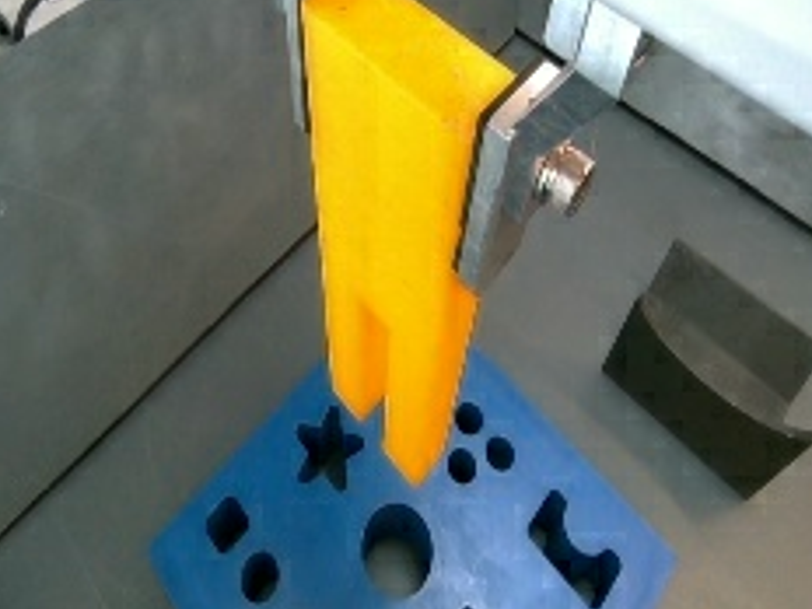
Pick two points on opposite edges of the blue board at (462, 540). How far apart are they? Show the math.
Real size ≈ 30.6 cm
Endpoints: (159, 540), (659, 540)
Size in pixels = 659 - 159 = 500 px
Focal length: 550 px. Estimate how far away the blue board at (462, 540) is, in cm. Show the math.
Depth = focal length × real size / size in pixels = 550 × 30.6 / 500 = 33.7 cm
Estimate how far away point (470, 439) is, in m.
0.36
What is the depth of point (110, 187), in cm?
41.2
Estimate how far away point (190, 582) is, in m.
0.32
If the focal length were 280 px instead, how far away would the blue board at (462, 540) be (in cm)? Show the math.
Depth = focal length × real size / size in pixels = 280 × 30.6 / 500 = 17.1 cm
